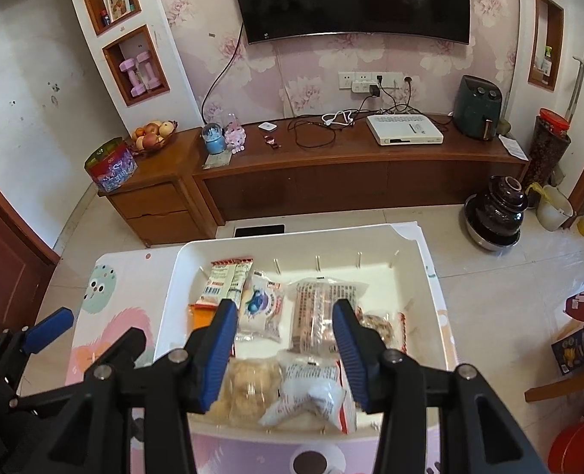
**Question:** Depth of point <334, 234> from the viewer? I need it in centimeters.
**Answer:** Point <334, 234> sits about 33.2 cm away.

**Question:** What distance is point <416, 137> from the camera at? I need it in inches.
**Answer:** It's 40.1 in away.

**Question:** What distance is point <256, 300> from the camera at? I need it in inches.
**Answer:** Looks like 13.2 in.

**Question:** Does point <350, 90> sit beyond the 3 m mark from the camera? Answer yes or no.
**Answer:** No.

